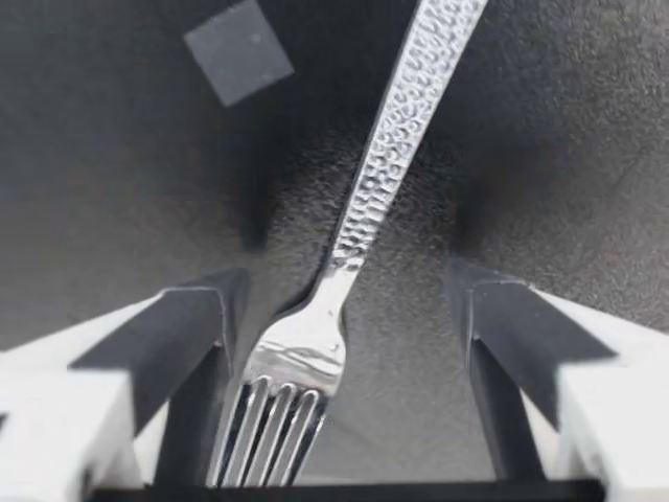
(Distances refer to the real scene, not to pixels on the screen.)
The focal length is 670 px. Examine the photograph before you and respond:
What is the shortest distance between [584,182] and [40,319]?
0.139m

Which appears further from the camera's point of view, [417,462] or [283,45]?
[417,462]

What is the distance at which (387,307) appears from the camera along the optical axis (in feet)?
0.552

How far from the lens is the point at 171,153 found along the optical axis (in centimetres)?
14.9

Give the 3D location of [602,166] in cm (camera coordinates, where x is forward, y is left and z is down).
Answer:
(15.2, -5.6, -1.8)

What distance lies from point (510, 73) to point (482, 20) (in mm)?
13

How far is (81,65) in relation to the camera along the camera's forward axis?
0.140 m

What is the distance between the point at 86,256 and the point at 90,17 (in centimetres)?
5.7

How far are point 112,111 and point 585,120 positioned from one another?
104 mm

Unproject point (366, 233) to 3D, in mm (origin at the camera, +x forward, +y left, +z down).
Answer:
(159, -3, -3)

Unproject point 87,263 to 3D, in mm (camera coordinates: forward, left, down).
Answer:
(162, 65, 4)

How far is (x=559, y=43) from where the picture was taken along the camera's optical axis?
0.456ft

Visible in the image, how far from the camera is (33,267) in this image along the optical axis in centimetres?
16.3

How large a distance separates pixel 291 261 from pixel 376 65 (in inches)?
2.02

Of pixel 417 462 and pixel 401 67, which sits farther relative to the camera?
pixel 417 462

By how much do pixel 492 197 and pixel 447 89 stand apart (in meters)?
0.028

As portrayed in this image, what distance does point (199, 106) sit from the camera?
14.4 centimetres

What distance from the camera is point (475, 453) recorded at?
192mm

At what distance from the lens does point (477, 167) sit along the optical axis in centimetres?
15.1

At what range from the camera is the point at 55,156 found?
150mm
